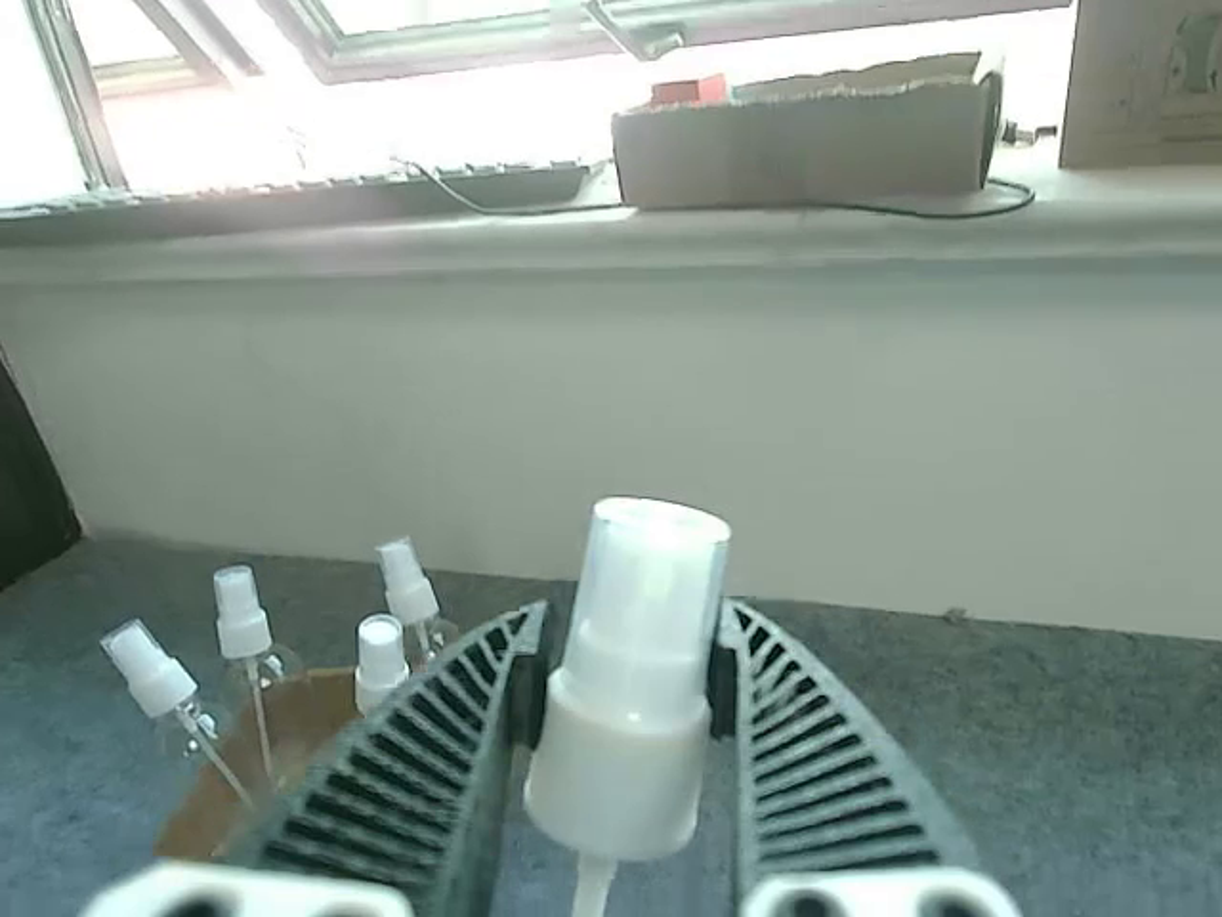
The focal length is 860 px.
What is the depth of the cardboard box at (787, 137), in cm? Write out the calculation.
Physical size ≈ 17.9 cm
Edges: (616, 150), (999, 121)
Size in pixels = √((999 - 616)² + (150 - 121)²) = 384 px
Distance from the camera = focal length · physical size / size in pixels = 860 · 17.9 / 384 = 40.1 cm
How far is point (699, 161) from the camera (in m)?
0.423
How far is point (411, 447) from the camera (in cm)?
60.6
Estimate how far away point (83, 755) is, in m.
0.515
